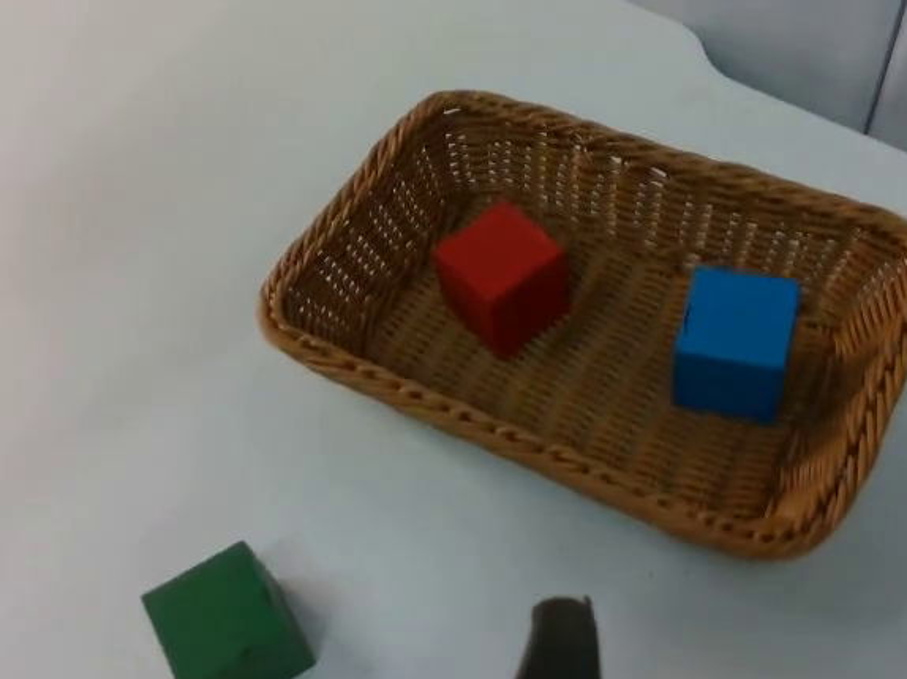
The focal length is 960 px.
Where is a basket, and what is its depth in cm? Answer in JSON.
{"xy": [522, 435], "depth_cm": 42.2}
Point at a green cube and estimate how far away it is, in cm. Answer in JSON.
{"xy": [226, 630], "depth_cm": 40.5}
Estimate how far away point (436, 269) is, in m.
0.496
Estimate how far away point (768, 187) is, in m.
0.480
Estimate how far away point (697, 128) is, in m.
0.595
